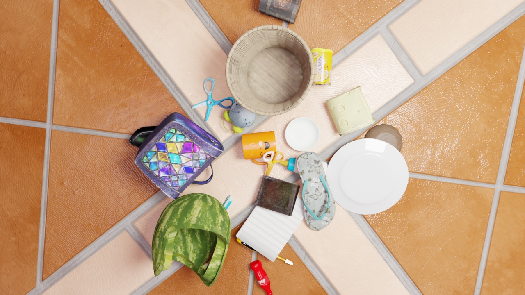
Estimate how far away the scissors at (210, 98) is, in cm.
115.7
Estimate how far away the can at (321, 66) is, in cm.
109.9
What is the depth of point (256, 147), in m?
1.10
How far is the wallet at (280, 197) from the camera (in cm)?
115.4
